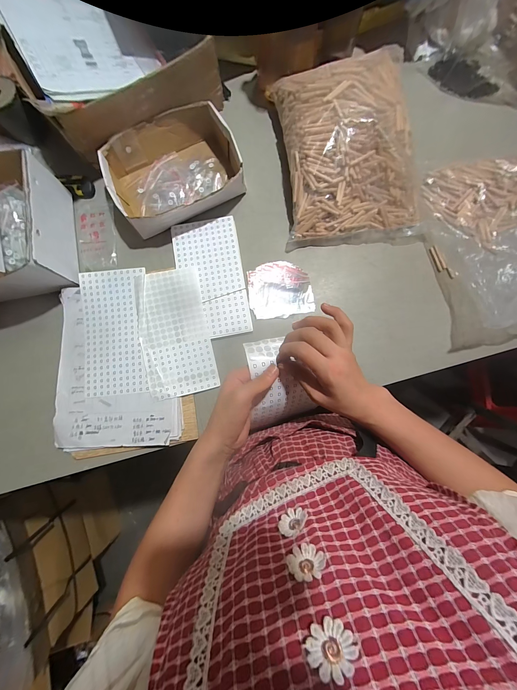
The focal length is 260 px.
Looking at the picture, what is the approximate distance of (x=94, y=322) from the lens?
48.3 cm

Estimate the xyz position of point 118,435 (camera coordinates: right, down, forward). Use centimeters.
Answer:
(-24.9, 16.0, 45.7)

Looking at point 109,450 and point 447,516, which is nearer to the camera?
point 447,516

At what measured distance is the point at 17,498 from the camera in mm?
847

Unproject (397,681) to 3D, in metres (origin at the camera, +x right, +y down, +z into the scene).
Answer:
(0.072, 0.174, 0.133)

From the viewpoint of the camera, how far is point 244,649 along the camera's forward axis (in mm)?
156

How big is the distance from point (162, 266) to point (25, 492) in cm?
94.9

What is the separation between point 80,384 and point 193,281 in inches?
10.91

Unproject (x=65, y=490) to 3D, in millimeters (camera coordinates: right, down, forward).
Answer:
(-726, 548, 970)

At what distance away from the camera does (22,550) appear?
73.3cm

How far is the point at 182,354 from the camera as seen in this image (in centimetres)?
47.3

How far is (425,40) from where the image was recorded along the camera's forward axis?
0.601 meters

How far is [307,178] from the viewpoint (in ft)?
1.528

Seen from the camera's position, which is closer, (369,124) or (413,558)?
(413,558)

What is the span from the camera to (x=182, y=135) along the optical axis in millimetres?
532

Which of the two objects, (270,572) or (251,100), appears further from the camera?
(251,100)

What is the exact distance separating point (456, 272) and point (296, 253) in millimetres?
304

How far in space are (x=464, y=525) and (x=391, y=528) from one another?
4.7 centimetres

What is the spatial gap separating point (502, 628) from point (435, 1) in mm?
973

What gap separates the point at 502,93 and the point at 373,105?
0.403 metres

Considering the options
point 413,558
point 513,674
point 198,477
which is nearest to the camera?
point 513,674

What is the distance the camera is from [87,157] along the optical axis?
50.1 centimetres

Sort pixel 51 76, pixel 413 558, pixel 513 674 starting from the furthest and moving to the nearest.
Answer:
pixel 51 76 > pixel 413 558 > pixel 513 674
